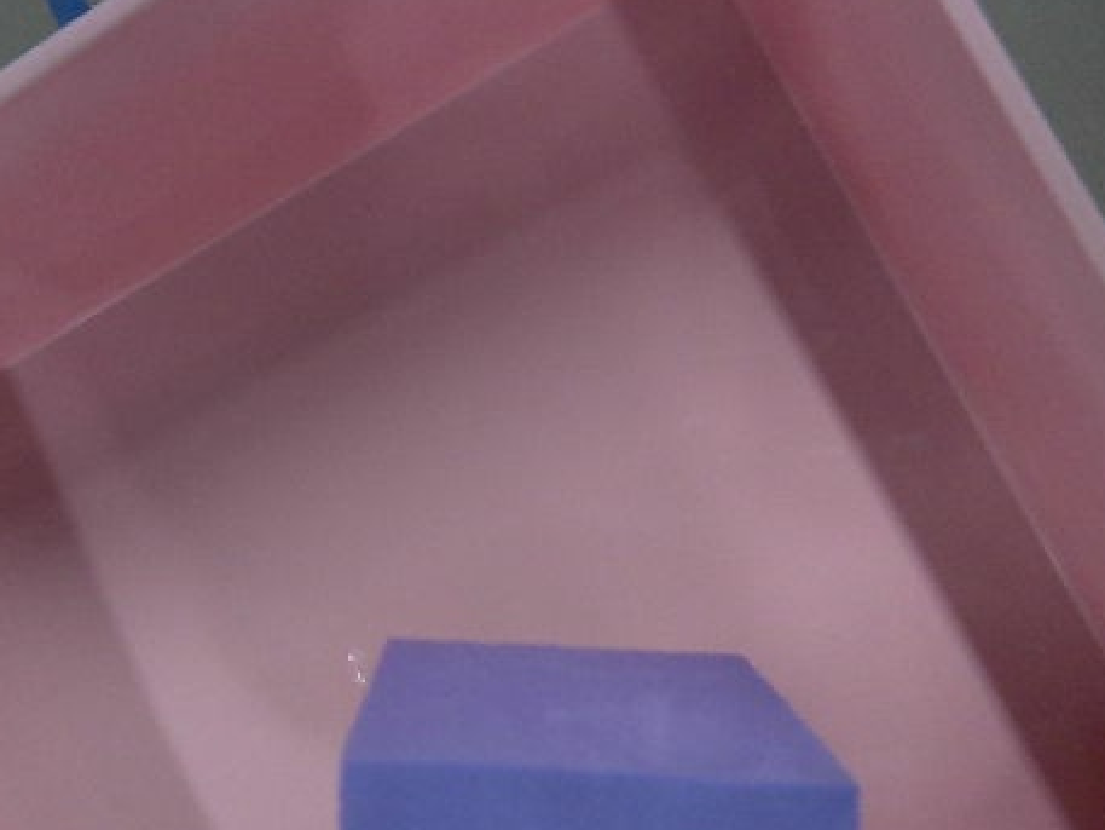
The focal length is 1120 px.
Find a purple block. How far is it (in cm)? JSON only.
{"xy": [550, 797], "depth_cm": 11.1}
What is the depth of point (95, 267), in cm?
26.7
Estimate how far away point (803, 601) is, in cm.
25.2
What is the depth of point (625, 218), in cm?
25.9
